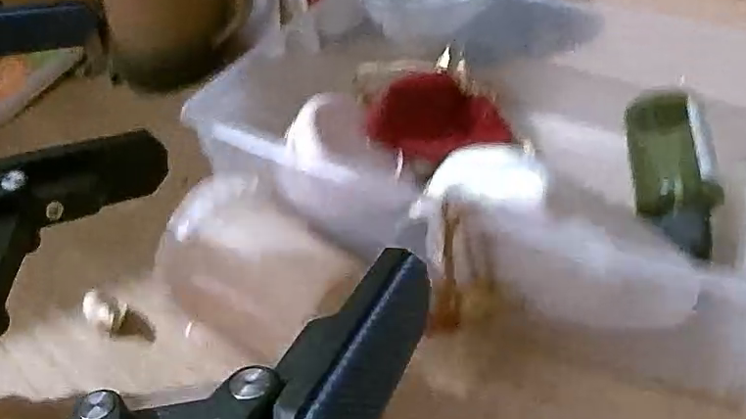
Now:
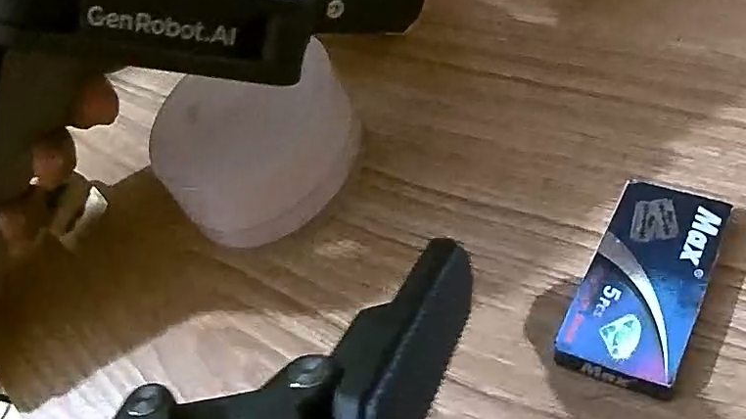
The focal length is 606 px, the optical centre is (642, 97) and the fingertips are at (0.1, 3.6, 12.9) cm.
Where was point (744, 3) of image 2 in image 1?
[638, 391]
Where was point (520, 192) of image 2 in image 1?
out of view
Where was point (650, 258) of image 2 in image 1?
out of view
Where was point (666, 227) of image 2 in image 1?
out of view
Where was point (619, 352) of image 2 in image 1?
out of view
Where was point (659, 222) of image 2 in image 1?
out of view
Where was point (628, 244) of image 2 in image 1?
out of view
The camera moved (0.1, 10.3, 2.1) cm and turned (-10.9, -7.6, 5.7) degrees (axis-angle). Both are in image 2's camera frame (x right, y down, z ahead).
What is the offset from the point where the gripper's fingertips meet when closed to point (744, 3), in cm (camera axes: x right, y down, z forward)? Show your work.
Match in image 1: (638, 391)
Lens distortion: too large to triangulate
Depth by eye: about 21.2 cm
Right of the camera = (x - centre x) * depth / focal length = (744 - 642) * 21.2 / 606 = 3.6 cm
Down from the camera = (y - centre y) * depth / focal length = (3 - 97) * 21.2 / 606 = -3.3 cm
Offset = (right, down, depth) - fingertips = (3.6, -3.3, 21.2) - (0.1, 3.6, 12.9) = (3.5, -6.9, 8.3) cm
Would closing now pinch that exact spot? no
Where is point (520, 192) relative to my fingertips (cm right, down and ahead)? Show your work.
Match in image 1: out of view, so can't triangulate
Depth by eye: about 15.8 cm
Right of the camera = (x - centre x) * depth / focal length = (520 - 642) * 15.8 / 606 = -3.2 cm
Down from the camera = (y - centre y) * depth / focal length = (192 - 97) * 15.8 / 606 = 2.5 cm
Offset = (right, down, depth) - fingertips = (-3.2, 2.5, 15.8) - (0.1, 3.6, 12.9) = (-3.3, -1.1, 2.9) cm
Would closing now pinch that exact spot? no
